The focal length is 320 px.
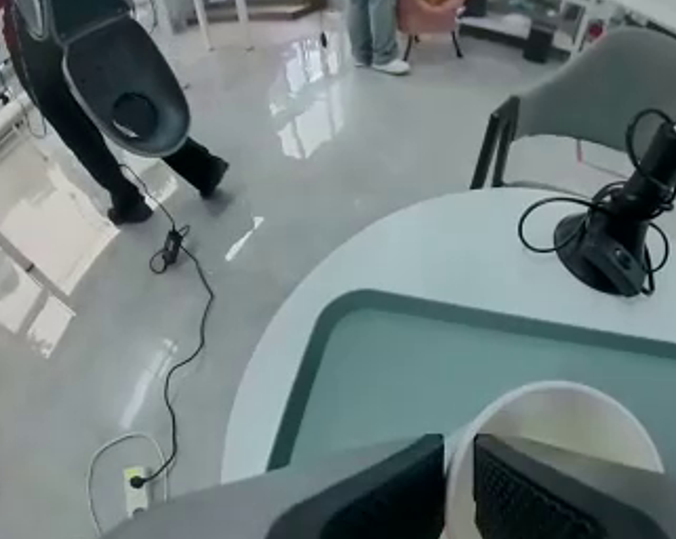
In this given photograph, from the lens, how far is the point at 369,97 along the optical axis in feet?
5.701

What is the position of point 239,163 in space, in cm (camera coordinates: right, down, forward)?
(-46.5, -47.7, 149.5)

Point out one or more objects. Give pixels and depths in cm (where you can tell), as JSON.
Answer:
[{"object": "green mat", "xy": [394, 377], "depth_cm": 19.4}, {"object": "white mug", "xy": [567, 443]}, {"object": "grey chair", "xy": [622, 102], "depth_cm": 41.7}]

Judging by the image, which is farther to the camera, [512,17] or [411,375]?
[512,17]

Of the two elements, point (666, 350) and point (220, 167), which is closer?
point (666, 350)

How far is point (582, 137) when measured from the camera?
514 mm

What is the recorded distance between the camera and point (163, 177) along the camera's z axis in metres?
1.514

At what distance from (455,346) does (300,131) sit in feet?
5.260

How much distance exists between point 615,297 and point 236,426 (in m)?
0.294

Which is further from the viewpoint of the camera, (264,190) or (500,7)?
(500,7)

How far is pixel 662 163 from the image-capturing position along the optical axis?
0.132 m

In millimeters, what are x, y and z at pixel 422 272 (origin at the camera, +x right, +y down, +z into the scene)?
(62, 2, 234)

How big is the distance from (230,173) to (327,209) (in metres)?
0.531

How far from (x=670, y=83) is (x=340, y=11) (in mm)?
3558

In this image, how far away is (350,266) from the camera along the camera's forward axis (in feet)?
0.810

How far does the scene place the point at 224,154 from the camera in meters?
1.556

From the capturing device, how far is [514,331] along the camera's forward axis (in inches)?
7.61

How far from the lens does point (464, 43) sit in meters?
2.276
